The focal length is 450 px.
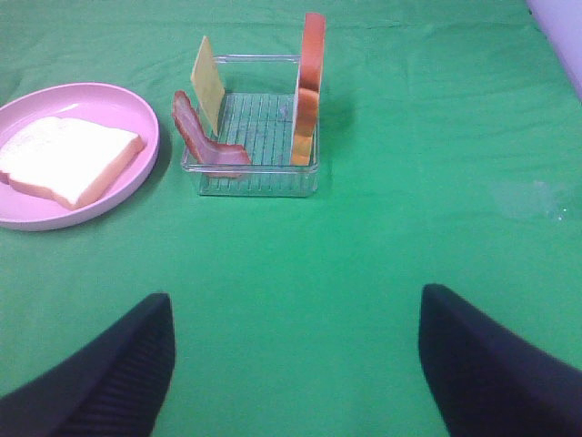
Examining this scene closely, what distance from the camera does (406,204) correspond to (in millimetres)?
462

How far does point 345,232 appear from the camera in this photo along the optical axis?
0.440 m

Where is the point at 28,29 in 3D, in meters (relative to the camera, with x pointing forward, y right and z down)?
(0.691, -0.395, -0.260)

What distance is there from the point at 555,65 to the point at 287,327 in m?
0.516

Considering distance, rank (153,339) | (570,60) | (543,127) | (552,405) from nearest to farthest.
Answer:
(552,405) → (153,339) → (543,127) → (570,60)

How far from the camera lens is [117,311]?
390mm

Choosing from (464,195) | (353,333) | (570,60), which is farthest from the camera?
(570,60)

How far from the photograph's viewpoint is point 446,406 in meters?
0.105

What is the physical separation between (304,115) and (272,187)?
7.8cm

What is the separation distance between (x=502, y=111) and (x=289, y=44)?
0.302m

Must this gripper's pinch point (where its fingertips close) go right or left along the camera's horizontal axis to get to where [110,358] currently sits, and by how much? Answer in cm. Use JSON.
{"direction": "left", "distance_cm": 3.3}

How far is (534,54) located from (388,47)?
19.7cm

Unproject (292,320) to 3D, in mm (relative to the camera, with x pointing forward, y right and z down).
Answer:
(381, 1, 99)

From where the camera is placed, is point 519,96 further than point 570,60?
No

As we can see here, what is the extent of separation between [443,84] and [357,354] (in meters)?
0.386

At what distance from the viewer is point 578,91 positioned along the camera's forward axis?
1.911 feet

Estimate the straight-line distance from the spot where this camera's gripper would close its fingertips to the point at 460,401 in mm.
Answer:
44

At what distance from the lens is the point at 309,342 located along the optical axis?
36.9 cm

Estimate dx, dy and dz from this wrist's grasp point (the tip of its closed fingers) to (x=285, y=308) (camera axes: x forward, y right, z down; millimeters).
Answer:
(269, -5, 59)

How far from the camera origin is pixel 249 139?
52.8 centimetres

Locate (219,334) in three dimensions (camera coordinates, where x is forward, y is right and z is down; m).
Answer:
(0.375, -0.059, 0.108)

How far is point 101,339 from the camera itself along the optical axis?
9.2 cm

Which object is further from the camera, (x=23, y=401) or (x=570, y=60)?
(x=570, y=60)

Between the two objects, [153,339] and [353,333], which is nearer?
[153,339]

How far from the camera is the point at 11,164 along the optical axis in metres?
0.474

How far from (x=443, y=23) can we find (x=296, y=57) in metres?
0.277

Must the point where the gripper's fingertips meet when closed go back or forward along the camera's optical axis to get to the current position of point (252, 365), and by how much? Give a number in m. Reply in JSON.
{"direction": "forward", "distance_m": 0.238}
